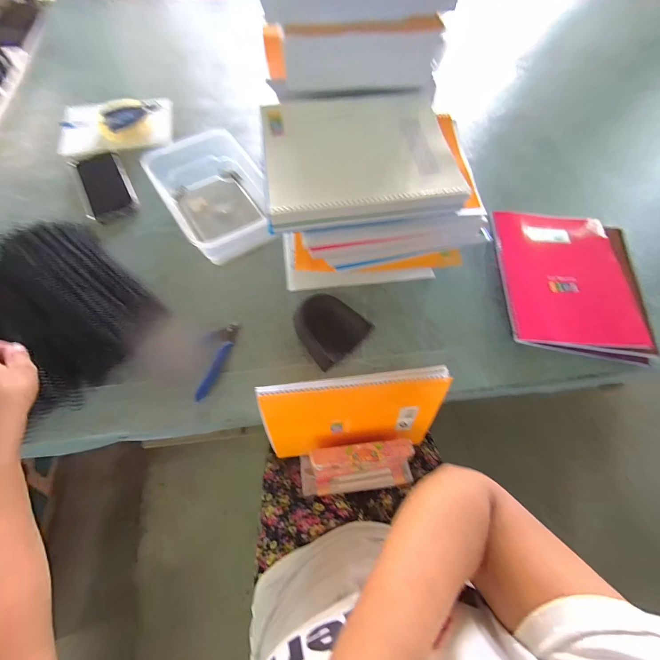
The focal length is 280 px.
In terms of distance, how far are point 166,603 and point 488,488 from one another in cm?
134.2

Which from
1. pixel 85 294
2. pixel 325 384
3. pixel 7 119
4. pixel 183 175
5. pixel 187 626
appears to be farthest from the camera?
pixel 187 626

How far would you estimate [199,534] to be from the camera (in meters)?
1.136

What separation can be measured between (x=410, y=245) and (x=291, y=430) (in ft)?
1.146

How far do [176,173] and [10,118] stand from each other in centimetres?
49.1

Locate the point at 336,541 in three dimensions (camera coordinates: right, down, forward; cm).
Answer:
(1.0, 30.7, 41.4)

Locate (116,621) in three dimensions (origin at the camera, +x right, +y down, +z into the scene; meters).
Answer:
(-0.699, 0.951, 0.929)

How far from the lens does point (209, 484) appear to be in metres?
1.202

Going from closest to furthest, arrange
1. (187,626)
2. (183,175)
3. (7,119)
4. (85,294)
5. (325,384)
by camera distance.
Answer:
(325,384) < (85,294) < (183,175) < (7,119) < (187,626)

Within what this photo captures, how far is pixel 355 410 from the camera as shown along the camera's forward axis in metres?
0.497

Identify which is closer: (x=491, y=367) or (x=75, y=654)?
(x=491, y=367)

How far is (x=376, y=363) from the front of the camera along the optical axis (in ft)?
1.398

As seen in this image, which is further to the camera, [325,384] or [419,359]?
[419,359]

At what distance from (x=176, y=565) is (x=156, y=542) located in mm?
116

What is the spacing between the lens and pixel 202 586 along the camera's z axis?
1.073 metres

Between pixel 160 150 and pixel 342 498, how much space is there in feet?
2.252

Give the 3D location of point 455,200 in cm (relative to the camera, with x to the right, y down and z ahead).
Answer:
(16.1, -16.6, 36.4)

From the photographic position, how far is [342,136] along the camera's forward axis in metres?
0.396

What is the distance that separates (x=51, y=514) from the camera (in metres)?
1.009

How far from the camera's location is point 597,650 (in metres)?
0.168

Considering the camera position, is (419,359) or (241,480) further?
(241,480)

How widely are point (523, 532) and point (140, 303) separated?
0.529 m

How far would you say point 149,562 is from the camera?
1034mm
